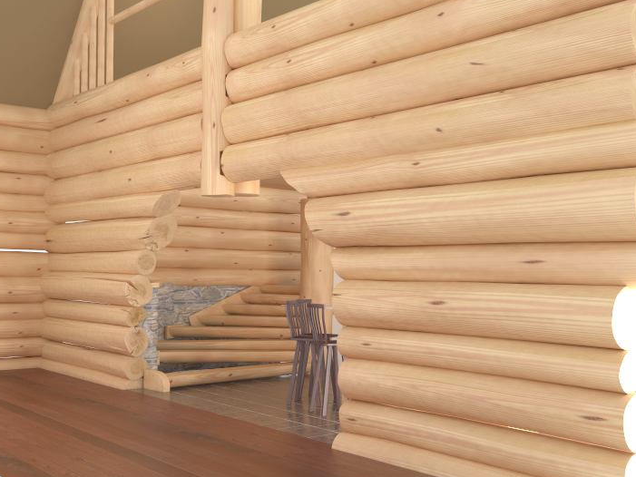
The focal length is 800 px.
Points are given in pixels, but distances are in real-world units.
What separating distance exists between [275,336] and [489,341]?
706cm

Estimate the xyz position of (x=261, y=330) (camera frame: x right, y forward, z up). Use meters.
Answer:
(-0.92, 13.13, -1.51)

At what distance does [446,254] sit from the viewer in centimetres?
696

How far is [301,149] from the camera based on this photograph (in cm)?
833

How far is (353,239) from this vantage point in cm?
772

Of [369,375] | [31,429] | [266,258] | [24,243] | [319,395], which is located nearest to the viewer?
[369,375]

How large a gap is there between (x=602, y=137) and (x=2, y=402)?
7748 millimetres

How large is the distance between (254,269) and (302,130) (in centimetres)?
589

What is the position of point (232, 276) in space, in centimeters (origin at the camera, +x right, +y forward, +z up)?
(-147, 1382, -65)

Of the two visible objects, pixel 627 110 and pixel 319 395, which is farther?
pixel 319 395

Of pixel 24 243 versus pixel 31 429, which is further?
pixel 24 243

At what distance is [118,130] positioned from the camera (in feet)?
38.6

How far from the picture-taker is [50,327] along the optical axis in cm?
1317

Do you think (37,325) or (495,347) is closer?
(495,347)

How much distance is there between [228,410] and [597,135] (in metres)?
5.62

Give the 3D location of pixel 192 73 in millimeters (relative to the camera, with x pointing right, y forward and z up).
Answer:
(-1575, 10174, 2065)

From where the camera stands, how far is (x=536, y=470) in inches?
239

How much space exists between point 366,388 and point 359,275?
3.59ft

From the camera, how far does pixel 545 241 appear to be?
20.6 feet

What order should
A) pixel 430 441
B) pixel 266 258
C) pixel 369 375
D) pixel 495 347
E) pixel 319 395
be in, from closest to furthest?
pixel 495 347
pixel 430 441
pixel 369 375
pixel 319 395
pixel 266 258

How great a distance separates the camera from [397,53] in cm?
757

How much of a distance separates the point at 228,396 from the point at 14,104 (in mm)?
6361

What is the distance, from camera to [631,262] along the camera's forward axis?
5676mm
